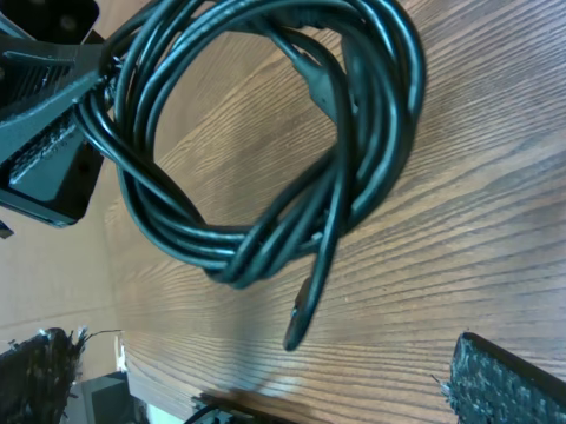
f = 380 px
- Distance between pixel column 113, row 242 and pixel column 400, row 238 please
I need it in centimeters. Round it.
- 75 centimeters
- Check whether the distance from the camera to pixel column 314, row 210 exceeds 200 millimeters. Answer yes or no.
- No
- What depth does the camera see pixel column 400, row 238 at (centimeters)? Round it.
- 28 centimeters
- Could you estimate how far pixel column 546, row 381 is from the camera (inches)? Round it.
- 3 inches
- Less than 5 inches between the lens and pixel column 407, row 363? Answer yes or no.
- No
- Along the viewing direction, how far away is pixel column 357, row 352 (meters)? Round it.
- 0.33 meters
